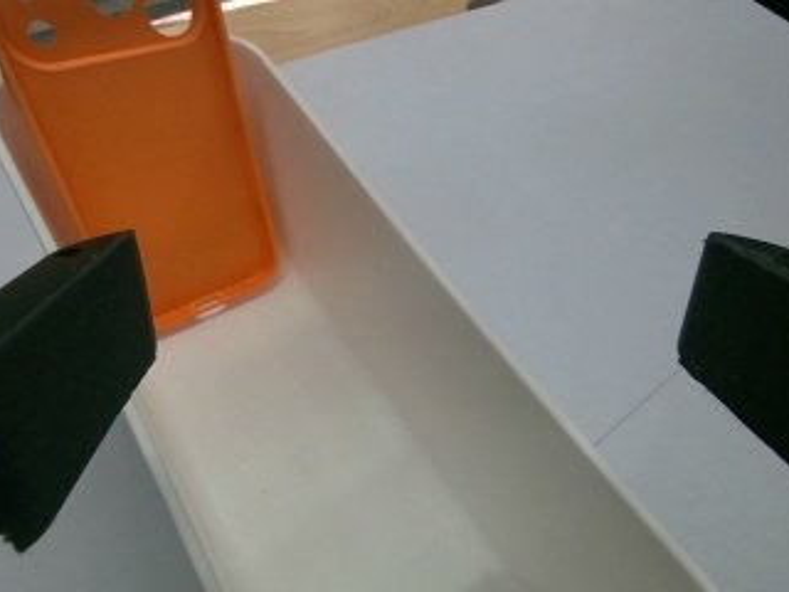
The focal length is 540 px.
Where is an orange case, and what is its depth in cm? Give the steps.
Pixel: (122, 90)
Endpoints: (51, 171), (239, 109)
Size in the image = √((239 - 51)² + (171 - 109)²) = 198 px
Physical size ≈ 7.2 cm
Distance = focal length × physical size / size in the image = 540 × 7.2 / 198 = 19.6 cm
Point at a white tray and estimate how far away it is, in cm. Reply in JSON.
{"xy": [368, 462], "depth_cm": 21.8}
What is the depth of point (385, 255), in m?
0.182
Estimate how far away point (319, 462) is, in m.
0.215
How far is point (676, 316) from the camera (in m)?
0.290
